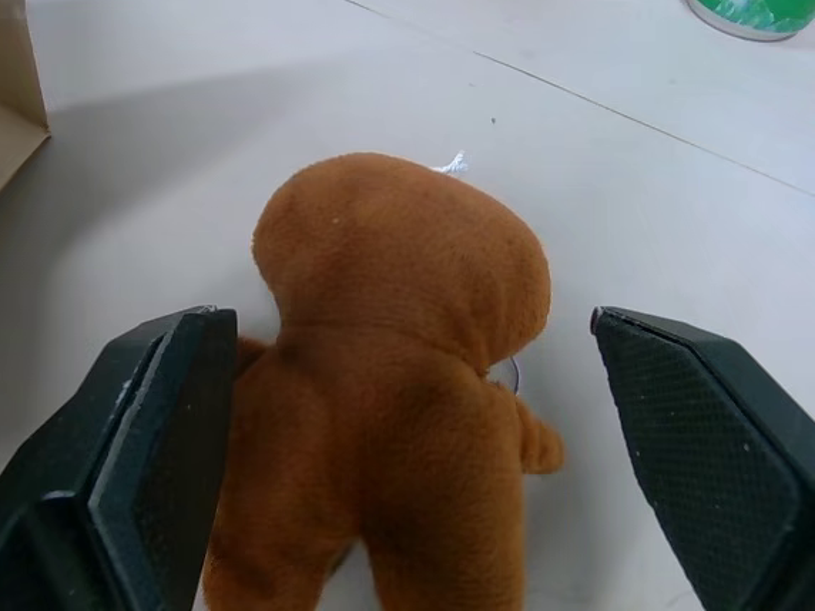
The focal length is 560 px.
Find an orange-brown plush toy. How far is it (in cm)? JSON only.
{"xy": [396, 262], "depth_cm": 11.2}
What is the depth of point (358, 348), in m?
0.11
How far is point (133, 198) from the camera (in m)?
0.17
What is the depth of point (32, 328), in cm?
14.0
